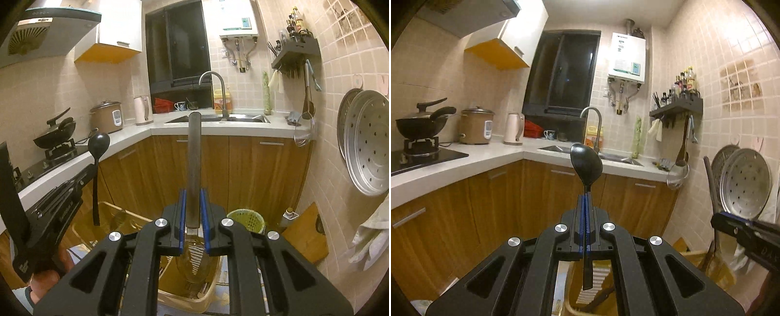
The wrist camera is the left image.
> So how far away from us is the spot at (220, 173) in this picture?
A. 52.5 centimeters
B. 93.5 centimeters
B
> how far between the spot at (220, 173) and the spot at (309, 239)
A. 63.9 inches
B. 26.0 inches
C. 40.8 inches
B
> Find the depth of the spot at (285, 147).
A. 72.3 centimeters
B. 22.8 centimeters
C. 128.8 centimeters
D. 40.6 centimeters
A
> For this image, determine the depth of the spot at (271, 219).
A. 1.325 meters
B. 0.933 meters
B
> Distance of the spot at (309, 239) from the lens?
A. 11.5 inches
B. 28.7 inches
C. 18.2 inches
C
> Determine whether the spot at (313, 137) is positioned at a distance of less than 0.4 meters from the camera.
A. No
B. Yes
A
